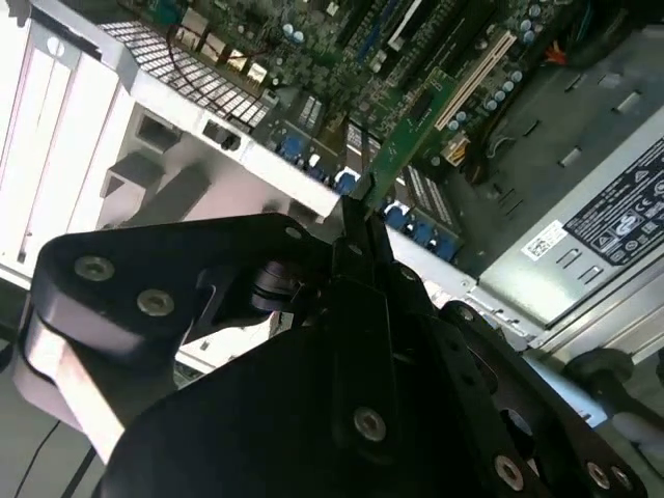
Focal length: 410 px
> How far is the spot at column 488, row 149 from me, looking through this camera?
325 millimetres
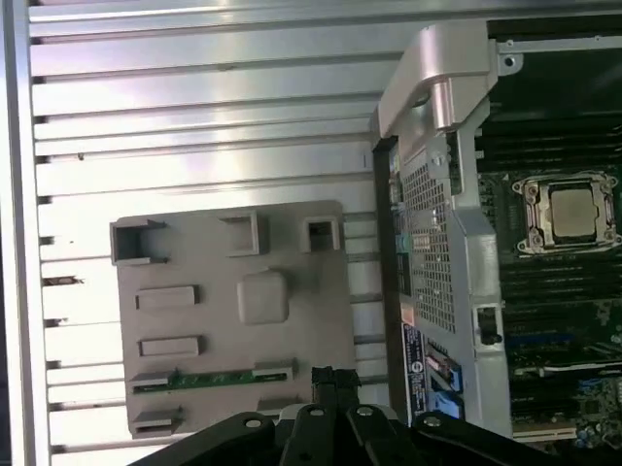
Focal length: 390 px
> How far is the spot at column 543, row 181 from me, looking through this camera?
359 millimetres
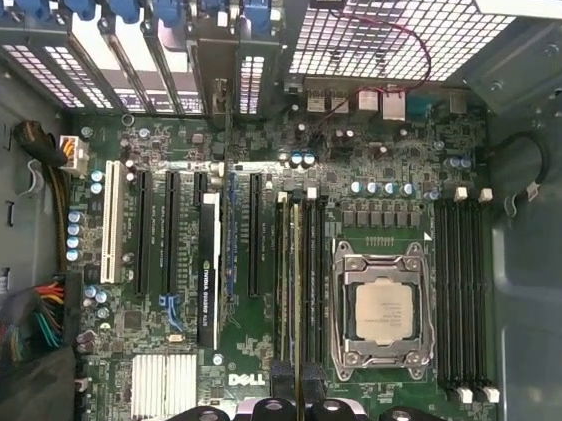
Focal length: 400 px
> How far is the spot at column 30, row 69 from me, looking through this camera?
223 millimetres
